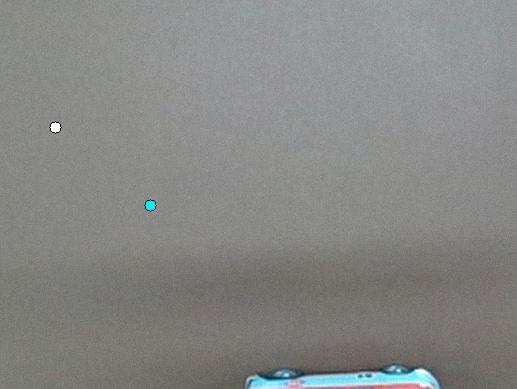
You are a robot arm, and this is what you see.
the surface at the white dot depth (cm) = 49.2
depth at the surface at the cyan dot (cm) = 49.0
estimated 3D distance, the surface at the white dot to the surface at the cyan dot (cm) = 7.8
